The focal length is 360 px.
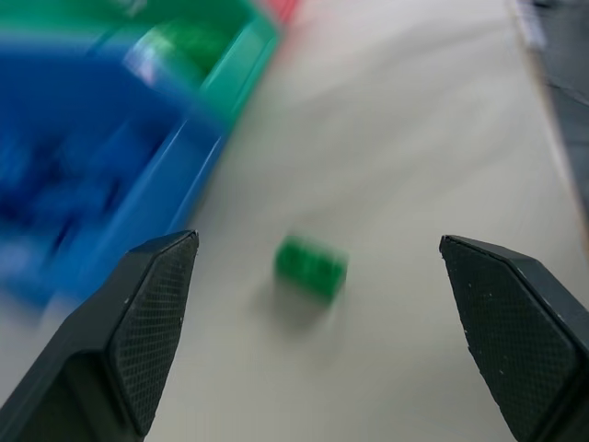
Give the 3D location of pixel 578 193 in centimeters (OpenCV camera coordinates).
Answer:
(15.6, -1.6, 19.6)

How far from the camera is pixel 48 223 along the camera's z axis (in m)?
0.212

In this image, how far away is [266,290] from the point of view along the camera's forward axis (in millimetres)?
182

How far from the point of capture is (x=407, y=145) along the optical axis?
9.17 inches

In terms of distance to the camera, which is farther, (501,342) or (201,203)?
(201,203)

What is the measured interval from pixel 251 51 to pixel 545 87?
8.31 inches

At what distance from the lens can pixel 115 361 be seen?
5.7 centimetres

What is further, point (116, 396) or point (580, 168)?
point (580, 168)

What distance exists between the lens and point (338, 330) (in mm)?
167

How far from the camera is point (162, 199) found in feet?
0.608

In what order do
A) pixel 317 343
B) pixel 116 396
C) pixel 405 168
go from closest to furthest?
pixel 116 396 < pixel 317 343 < pixel 405 168

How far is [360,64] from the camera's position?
293mm

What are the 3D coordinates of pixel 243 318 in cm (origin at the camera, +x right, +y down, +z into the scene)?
(-2.4, 4.6, 17.5)

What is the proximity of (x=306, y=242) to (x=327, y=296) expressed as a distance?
33 mm

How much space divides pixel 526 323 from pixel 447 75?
10.06 inches

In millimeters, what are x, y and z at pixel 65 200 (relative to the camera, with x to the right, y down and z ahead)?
(-135, -13, 213)

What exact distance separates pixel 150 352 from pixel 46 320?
15.6 cm

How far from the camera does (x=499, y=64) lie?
0.276 meters

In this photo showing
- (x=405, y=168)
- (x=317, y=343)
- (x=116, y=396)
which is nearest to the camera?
(x=116, y=396)

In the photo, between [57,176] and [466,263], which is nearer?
[466,263]

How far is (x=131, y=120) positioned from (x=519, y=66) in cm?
28.2

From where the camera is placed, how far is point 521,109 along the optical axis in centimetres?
24.4
